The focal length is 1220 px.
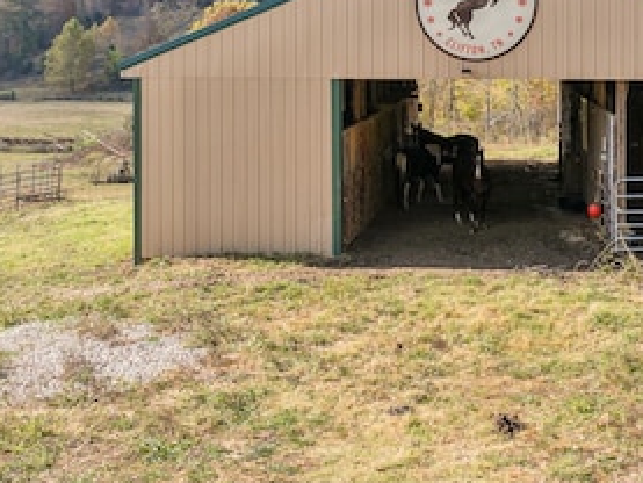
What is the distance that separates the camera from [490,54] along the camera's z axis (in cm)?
1649

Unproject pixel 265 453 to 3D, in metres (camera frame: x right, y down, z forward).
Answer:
(-0.44, 1.70, 9.95)

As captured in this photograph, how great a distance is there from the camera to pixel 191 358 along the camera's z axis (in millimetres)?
12595

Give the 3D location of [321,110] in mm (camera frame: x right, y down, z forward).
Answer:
(1, -1824, 16895)

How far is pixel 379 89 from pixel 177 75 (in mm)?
6383

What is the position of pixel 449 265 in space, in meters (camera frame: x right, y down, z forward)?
(1.72, 0.32, 16.46)

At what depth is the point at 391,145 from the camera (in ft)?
77.2

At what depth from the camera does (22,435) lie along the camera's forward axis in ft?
35.0

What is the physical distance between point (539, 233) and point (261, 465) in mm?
10095

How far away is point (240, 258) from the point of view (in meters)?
17.1

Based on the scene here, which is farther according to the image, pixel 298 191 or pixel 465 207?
pixel 465 207

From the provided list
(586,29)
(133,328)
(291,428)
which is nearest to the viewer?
(291,428)

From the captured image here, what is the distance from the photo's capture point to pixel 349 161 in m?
18.1

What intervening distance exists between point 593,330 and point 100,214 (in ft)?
47.2

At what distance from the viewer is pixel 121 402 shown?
1141 cm

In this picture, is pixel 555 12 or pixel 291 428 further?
pixel 555 12

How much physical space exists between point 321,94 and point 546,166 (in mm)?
13685

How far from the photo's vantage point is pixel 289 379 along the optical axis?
11779 millimetres

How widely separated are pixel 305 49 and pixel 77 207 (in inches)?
495

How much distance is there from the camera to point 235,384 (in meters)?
11.7

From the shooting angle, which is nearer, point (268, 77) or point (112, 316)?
point (112, 316)

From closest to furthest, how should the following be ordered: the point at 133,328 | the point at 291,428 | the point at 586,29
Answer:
1. the point at 291,428
2. the point at 133,328
3. the point at 586,29

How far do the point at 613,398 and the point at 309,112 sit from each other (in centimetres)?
747
